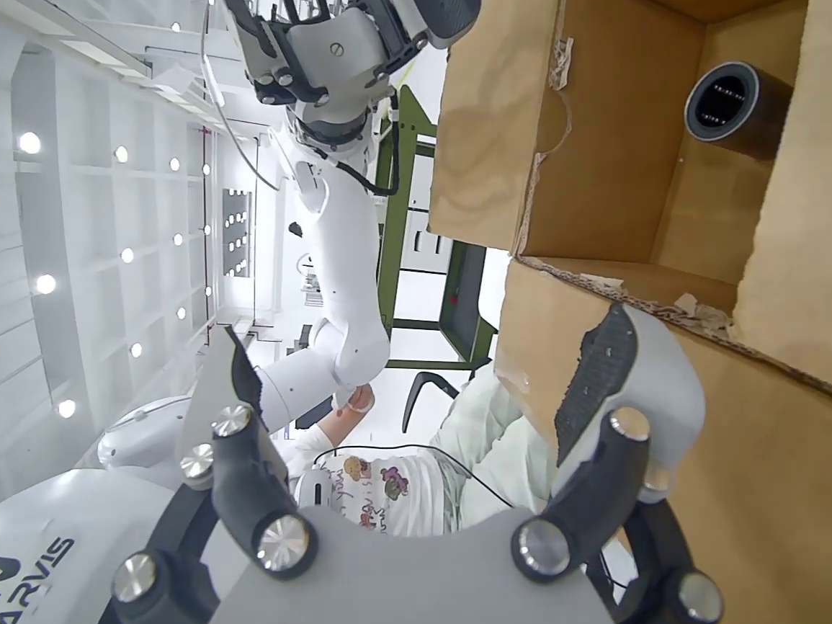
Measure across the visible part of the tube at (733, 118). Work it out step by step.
Real span: about 5.0 cm
Edges: (724, 148), (751, 65)
Span in pixels = sqrt((751 - 724)^2 + (148 - 65)^2) = 87 px
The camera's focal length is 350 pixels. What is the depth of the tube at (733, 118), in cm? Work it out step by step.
Depth = focal length * real span / span in pixels = 350 * 5.0 / 87 = 20.1 cm
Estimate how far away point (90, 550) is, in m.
0.193
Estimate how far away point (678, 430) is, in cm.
7.2
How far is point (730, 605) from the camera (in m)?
0.125
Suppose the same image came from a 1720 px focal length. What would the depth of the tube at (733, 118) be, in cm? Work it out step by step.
Depth = focal length * real span / span in pixels = 1720 * 5.0 / 87 = 98.9 cm
